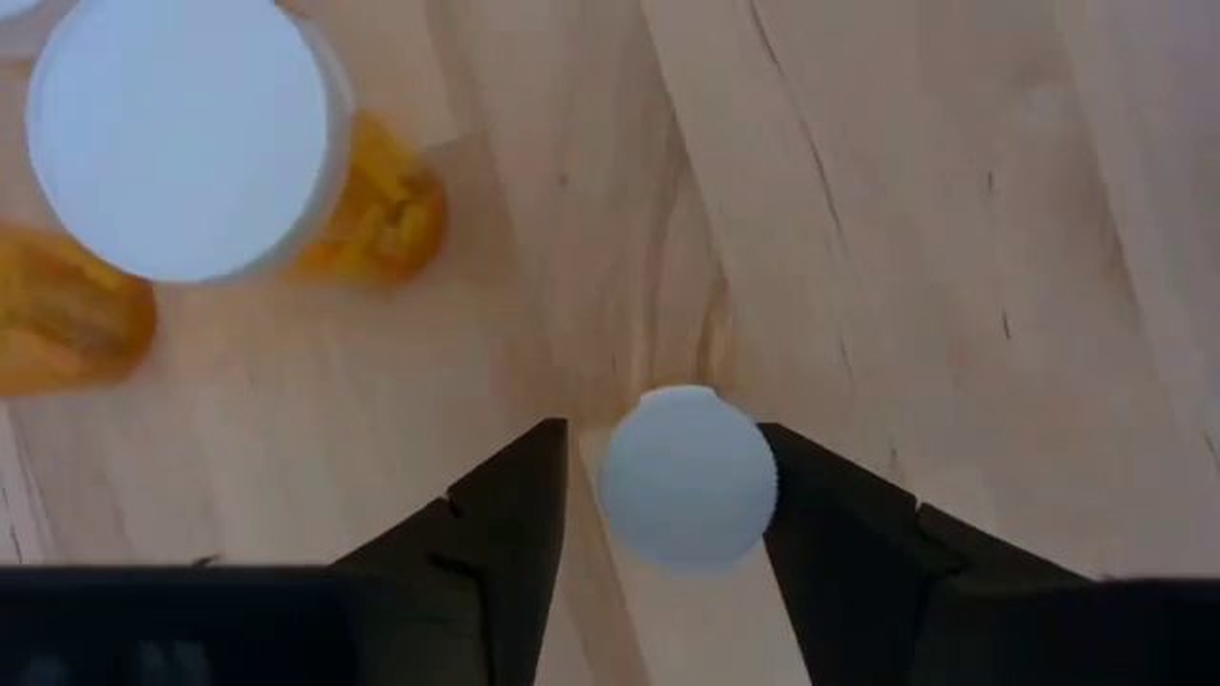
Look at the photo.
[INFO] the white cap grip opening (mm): 27
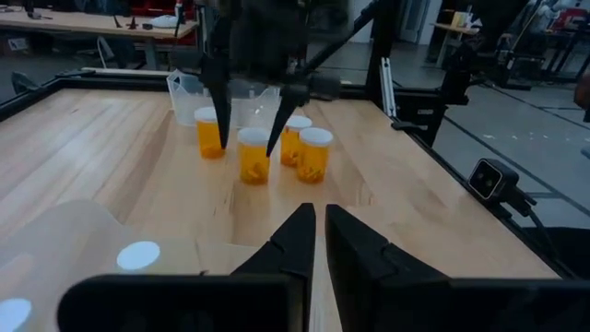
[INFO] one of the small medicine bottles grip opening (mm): 35
